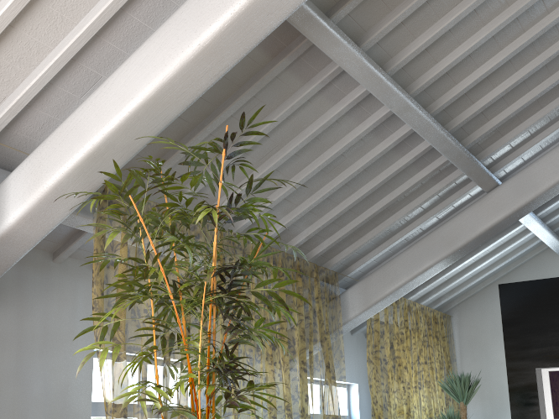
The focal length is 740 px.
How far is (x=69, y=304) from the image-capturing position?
5638 millimetres

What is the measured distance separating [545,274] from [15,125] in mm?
7732

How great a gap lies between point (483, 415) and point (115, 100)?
7799 mm

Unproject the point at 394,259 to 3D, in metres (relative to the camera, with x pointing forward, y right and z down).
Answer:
(7.65, 1.17, 0.51)

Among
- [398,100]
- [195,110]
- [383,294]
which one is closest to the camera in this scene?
[195,110]

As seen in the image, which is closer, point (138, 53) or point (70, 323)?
point (138, 53)

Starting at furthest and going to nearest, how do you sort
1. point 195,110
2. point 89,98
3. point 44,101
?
point 195,110 > point 44,101 > point 89,98

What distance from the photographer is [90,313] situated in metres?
5.81

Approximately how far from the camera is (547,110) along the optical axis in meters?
6.98

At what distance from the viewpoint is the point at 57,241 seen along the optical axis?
18.0 feet

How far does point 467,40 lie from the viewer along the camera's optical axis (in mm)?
5654

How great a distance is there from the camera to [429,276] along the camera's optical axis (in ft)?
25.1

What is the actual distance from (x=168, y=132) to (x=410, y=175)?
278 centimetres

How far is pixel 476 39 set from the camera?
562cm

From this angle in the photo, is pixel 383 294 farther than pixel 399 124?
Yes

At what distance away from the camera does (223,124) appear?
17.2 feet

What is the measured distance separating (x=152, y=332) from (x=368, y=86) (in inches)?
192

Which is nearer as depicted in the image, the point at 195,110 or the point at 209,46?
the point at 209,46

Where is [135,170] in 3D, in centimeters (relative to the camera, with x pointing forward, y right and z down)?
(351, -68, -18)

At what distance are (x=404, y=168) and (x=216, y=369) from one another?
3.80 metres

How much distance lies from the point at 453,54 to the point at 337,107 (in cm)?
94

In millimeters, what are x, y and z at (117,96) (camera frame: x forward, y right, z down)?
(3929, -860, -595)

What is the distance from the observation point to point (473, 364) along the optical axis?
33.6 feet
